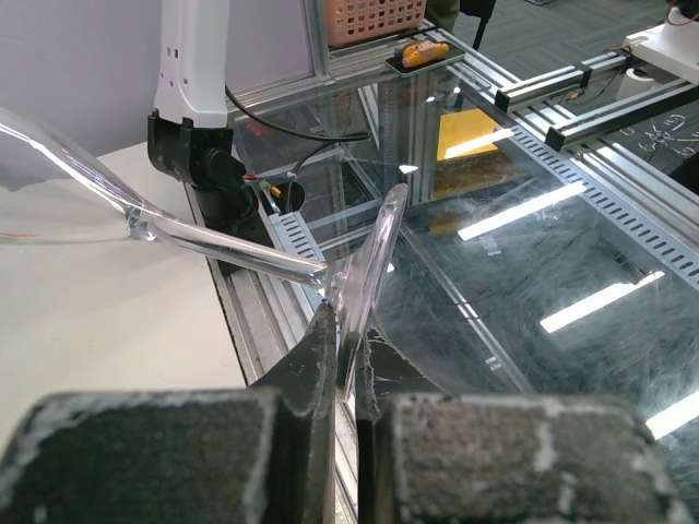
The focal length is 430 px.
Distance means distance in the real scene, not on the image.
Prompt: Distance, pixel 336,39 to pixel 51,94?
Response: 505 millimeters

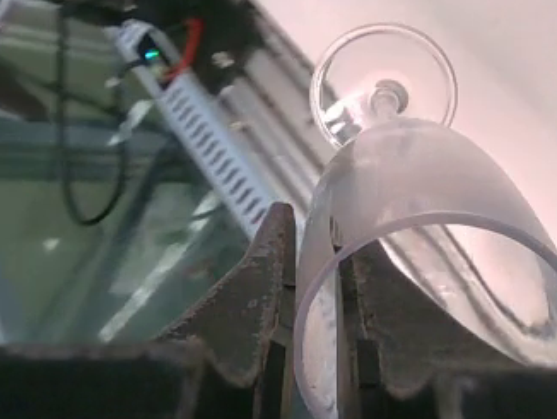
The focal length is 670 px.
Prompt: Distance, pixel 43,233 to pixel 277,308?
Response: 808 millimeters

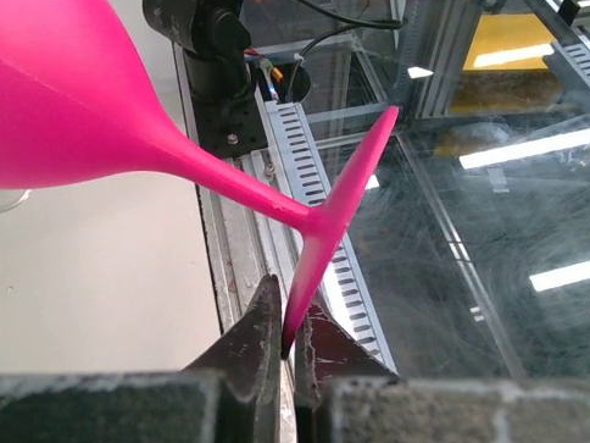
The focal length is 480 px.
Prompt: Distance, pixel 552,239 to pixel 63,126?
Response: 441 millimeters

